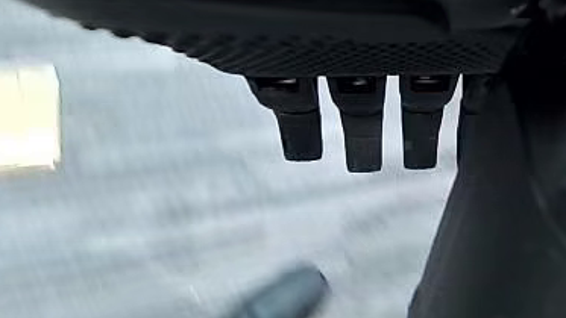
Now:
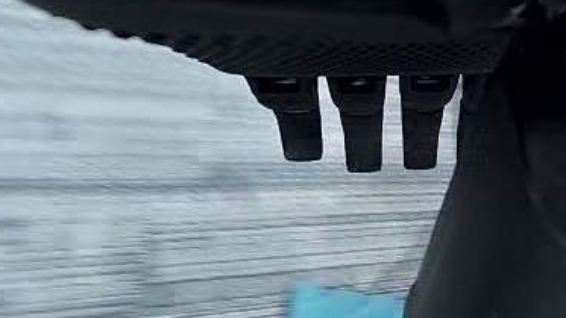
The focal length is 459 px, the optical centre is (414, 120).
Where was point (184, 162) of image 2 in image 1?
hidden
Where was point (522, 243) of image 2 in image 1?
on the gripper
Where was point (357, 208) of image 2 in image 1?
hidden
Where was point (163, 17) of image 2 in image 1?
on the gripper
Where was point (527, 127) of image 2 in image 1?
on the gripper
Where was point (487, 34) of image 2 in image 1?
on the gripper
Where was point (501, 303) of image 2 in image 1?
on the gripper
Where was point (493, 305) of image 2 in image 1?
on the gripper
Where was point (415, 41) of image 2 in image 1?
on the gripper
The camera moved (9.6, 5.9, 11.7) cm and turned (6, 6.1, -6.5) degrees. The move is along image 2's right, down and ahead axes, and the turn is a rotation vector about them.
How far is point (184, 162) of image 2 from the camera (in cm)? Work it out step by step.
Match in image 1: hidden, so can't triangulate
Depth ≈ 55.6 cm
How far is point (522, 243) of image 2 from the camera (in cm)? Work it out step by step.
Match in image 1: it moves with the camera, so can't triangulate
Depth ≈ 6.7 cm
